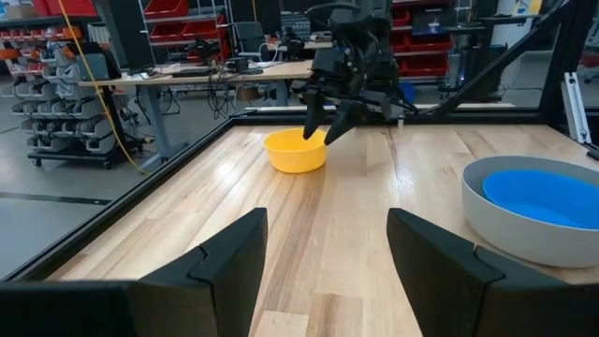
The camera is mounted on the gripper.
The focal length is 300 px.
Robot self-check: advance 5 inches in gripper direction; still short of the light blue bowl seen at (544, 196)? Yes.
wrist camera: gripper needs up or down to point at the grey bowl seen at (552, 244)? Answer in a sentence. In image space, the end effector points at the grey bowl seen at (552, 244) after moving down.
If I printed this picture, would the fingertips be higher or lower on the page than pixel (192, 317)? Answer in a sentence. The fingertips are higher in the picture.
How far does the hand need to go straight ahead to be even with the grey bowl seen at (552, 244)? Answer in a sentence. The grey bowl seen at (552, 244) lies ahead of the gripper tips, along the gripper axis, by 5.5 inches.
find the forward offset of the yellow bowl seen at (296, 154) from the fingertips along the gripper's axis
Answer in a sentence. To be level with the yellow bowl seen at (296, 154), the gripper must still advance 15.5 inches.
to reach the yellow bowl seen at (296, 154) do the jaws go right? No.
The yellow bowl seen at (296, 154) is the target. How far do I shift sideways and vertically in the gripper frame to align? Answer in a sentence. To line the gripper up with the yellow bowl seen at (296, 154) in its own frame, it should move 0.8 inches to the left and 3.6 inches down.
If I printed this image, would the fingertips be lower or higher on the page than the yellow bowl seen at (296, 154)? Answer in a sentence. The fingertips are lower in the image.
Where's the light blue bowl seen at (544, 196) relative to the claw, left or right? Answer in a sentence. To bring the tool in line with the light blue bowl seen at (544, 196), nudge it right.
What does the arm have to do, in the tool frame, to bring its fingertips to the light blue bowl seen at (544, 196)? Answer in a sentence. In the end effector's own frame, reaching the light blue bowl seen at (544, 196) takes a move of 11.2 inches to the right, 3.8 inches down and 9.4 inches forward.
